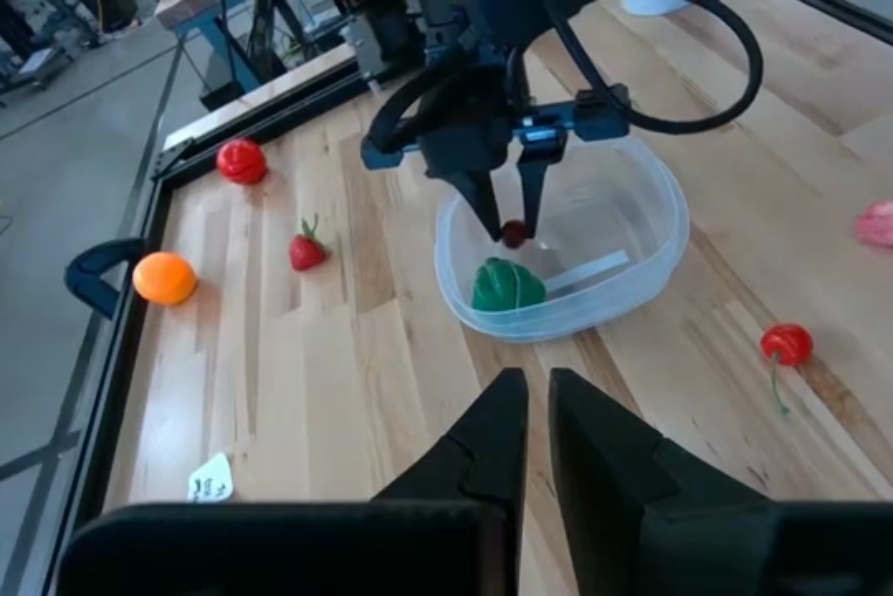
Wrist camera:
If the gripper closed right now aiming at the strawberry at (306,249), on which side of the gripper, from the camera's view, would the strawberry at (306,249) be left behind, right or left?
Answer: Left
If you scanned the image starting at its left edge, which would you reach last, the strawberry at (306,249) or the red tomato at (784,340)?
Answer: The red tomato
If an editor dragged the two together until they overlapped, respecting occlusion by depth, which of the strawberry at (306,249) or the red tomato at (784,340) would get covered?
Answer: The strawberry
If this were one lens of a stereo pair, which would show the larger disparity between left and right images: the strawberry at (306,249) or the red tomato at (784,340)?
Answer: The red tomato
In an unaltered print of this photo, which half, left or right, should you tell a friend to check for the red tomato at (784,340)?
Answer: Right
